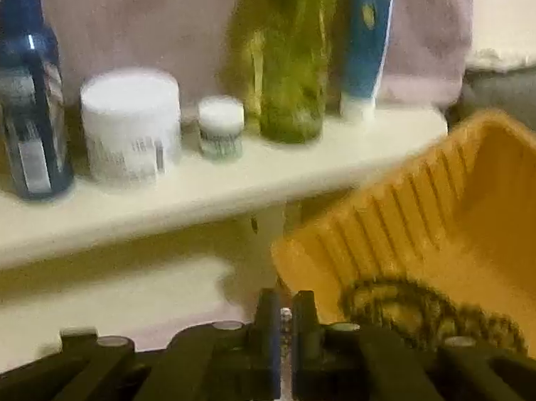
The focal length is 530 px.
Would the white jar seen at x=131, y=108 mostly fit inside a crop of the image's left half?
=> yes
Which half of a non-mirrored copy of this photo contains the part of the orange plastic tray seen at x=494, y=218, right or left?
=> right
